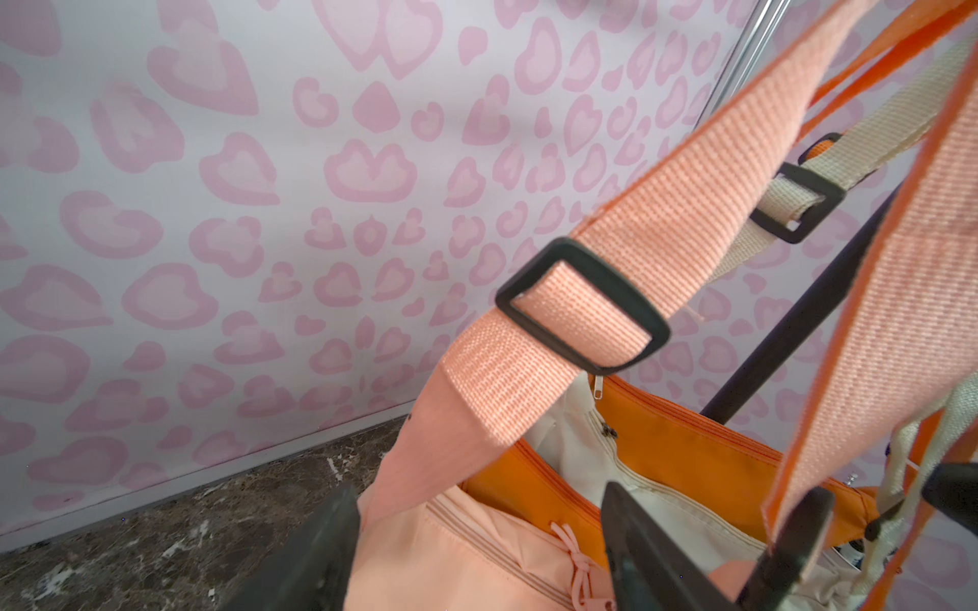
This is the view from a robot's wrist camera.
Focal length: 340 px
For the TCP to aim directly at the cream strap at 871,141, the required in-plane correction is 7 inches right and 3 inches up.
Going by the hand-eye camera, the hand must shift toward the black buckle at 565,251 up.
From the end effector fingertips to the peach strap at 663,232 it is 3 inches.
